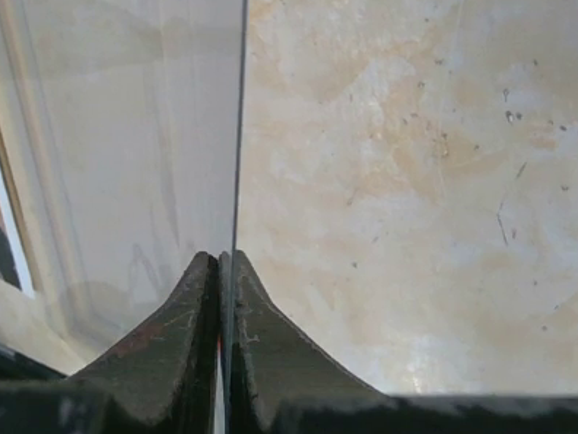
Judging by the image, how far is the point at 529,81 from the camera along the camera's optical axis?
0.614 feet

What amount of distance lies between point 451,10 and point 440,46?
0.45 inches

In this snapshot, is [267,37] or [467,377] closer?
[267,37]

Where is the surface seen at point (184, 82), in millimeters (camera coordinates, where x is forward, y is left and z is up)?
(269, 46, 58)

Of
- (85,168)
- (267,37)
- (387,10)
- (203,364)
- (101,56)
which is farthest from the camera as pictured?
(85,168)

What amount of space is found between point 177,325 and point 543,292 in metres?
0.158

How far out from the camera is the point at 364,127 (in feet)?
0.745

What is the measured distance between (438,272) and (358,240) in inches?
1.31

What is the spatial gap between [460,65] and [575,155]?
0.140ft

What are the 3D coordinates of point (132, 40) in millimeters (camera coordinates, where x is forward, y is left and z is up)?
(275, 71, 79)

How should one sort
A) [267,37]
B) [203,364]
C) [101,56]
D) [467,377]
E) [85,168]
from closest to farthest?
1. [203,364]
2. [267,37]
3. [467,377]
4. [101,56]
5. [85,168]

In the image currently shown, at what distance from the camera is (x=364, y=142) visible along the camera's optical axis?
9.06 inches

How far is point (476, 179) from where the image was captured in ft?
0.696

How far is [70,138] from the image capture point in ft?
1.116

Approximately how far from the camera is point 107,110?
0.309 metres

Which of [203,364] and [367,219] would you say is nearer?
[203,364]

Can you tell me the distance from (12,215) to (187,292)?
34.5cm

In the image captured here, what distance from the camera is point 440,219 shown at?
22.7 cm

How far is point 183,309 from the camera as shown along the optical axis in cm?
10.4

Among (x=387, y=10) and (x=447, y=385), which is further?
(x=447, y=385)

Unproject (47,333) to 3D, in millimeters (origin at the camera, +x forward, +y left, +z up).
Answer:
(485, 189, -91)

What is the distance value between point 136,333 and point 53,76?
10.48 inches

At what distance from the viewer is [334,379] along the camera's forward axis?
79mm
